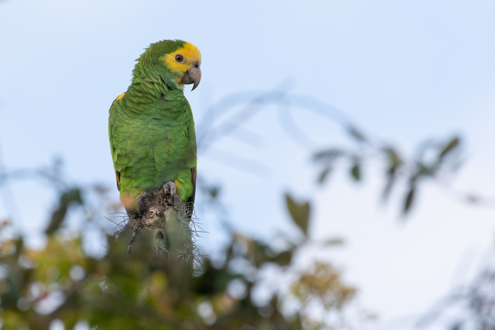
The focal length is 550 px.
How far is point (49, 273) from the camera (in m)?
0.37
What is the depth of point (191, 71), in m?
0.78
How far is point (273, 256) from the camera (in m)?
0.37
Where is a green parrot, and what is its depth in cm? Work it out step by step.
Pixel: (156, 125)
Edge pixels: (135, 209), (168, 40)
Span in the image = sqrt((168 - 135)**2 + (209 - 40)**2) = 172 px
Real span ~ 22.0 cm
Depth = focal length * real span / span in the image = 550 * 22.0 / 172 = 70.3 cm
